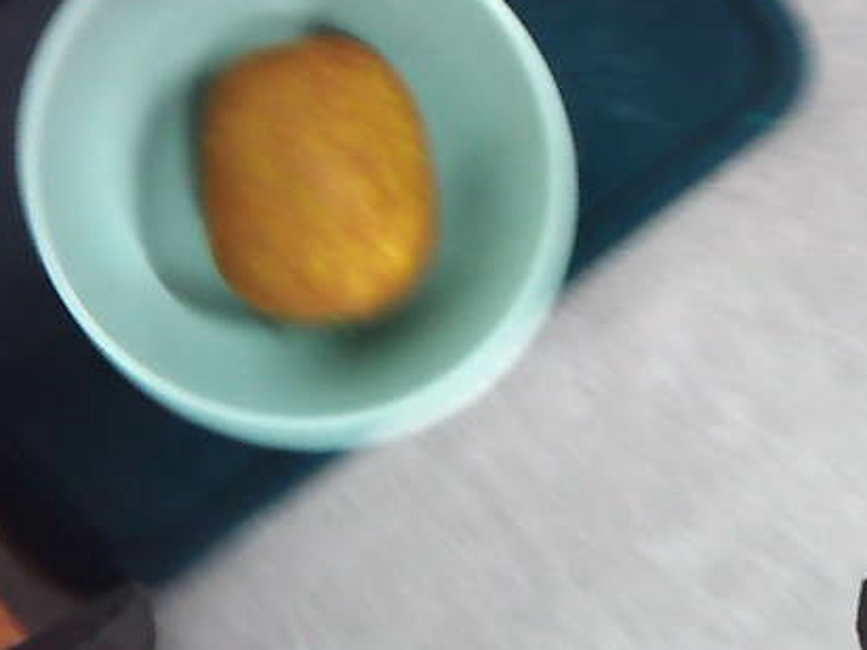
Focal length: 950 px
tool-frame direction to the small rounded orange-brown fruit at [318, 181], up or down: up
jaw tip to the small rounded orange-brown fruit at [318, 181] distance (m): 0.14
